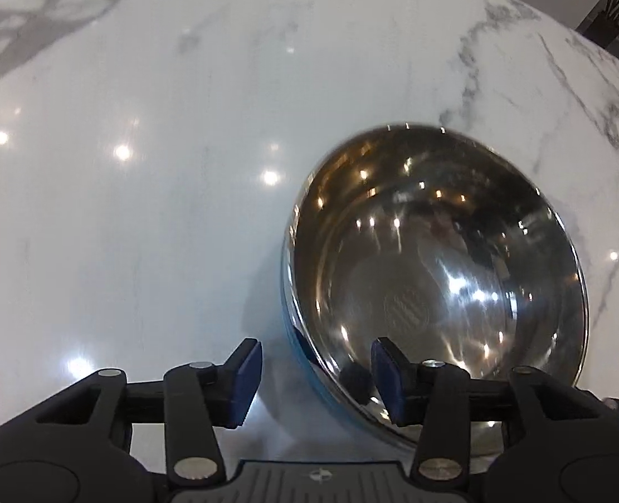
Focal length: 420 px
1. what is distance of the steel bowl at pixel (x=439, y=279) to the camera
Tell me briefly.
Approximately 18.2 centimetres.
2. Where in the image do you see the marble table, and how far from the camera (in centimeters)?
(x=88, y=101), 21.3 centimetres
